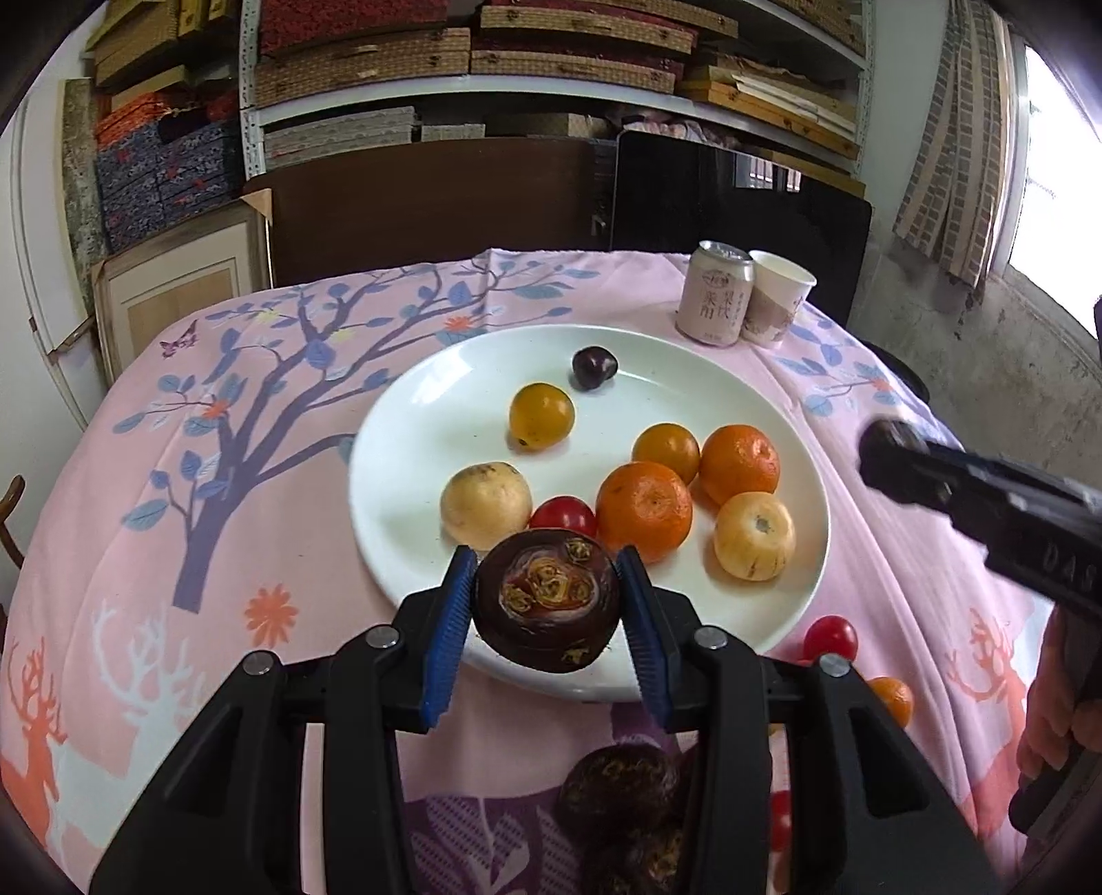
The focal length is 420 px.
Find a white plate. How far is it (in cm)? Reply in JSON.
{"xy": [441, 420], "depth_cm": 25.2}
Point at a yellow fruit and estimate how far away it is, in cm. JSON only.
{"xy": [755, 533], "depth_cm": 17.3}
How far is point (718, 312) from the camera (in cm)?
35.0
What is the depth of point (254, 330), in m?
0.346
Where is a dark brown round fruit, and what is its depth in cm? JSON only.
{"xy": [545, 607], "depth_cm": 9.9}
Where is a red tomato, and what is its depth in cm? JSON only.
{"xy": [572, 514], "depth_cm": 18.1}
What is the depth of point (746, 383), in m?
0.269
